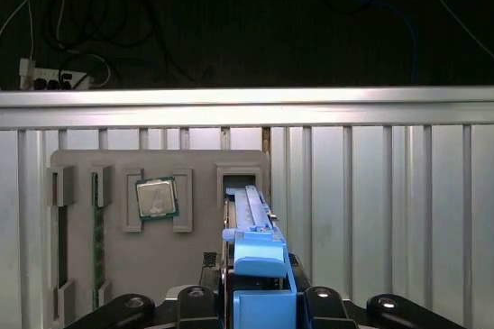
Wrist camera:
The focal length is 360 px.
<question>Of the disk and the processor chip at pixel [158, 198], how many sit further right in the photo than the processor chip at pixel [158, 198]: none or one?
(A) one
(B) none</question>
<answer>(A)</answer>
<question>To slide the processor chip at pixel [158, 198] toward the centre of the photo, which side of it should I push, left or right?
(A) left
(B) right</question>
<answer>(A)</answer>
